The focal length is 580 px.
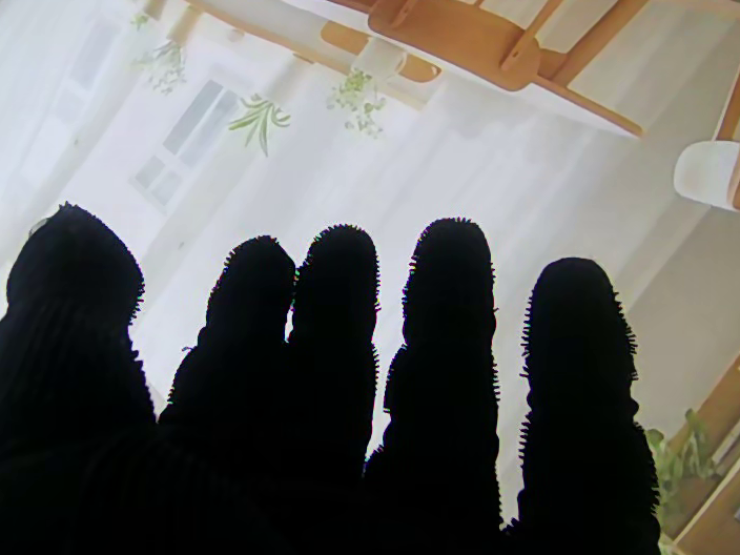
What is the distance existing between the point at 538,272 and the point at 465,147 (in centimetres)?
12.1

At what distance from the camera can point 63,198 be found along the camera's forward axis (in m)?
0.688

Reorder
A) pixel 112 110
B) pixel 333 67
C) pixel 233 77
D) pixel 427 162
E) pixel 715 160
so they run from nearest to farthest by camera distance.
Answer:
pixel 715 160 < pixel 427 162 < pixel 333 67 < pixel 233 77 < pixel 112 110

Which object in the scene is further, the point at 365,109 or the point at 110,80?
the point at 110,80

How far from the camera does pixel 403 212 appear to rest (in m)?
0.491

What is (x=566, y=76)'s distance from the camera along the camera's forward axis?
0.474 meters

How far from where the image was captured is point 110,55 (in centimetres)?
70.1

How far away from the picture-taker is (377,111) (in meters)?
0.523

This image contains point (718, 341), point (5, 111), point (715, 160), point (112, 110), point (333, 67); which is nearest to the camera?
point (718, 341)

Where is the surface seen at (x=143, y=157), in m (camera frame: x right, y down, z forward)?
(-0.265, -0.141, 0.640)

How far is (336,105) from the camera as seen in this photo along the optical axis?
1.777 feet

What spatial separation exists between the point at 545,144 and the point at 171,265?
36.8 cm

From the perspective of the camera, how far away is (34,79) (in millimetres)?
730

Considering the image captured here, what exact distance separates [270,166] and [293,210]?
58mm

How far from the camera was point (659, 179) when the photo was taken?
435 mm

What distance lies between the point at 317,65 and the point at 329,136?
0.275 ft

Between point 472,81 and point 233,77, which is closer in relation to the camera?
point 472,81

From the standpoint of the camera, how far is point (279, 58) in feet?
1.938

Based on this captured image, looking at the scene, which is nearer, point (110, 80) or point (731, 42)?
point (731, 42)

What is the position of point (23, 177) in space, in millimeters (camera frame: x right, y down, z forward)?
(-469, -136, 722)

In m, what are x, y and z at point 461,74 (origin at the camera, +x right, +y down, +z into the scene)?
(0.078, -0.176, 0.504)

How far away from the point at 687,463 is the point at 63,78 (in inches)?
31.08

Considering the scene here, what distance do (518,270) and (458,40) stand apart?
21.5 centimetres
